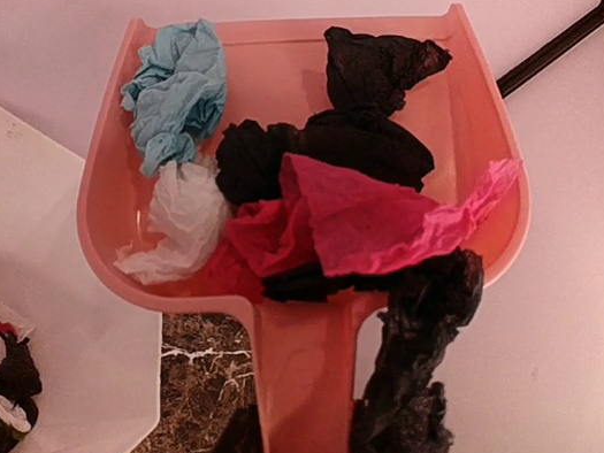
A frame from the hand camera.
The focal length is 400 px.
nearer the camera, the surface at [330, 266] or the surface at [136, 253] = the surface at [330, 266]
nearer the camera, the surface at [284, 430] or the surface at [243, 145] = the surface at [284, 430]
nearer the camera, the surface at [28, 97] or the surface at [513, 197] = the surface at [513, 197]
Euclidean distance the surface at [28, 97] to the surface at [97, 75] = 6.1 cm
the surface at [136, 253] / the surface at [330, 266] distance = 7.5 cm
